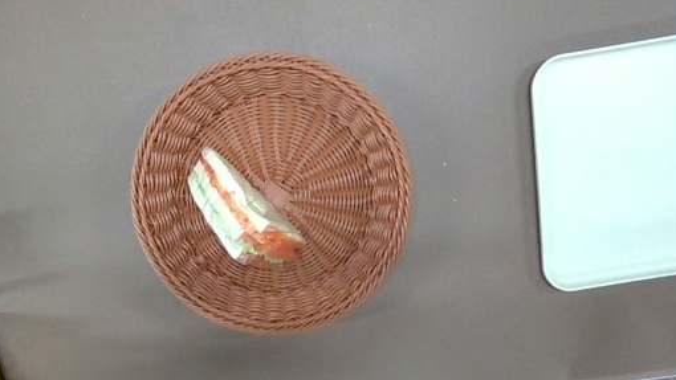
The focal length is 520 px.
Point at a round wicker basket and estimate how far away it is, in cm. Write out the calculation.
Pixel: (298, 127)
Endpoints: (131, 193), (410, 193)
Size in pixels = 410 - 131 = 279 px
Physical size ≈ 28.9 cm
Distance from the camera = focal length * physical size / size in pixels = 520 * 28.9 / 279 = 53.9 cm
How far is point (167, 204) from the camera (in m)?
0.57
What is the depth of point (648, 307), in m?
0.61
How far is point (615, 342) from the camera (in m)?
0.62
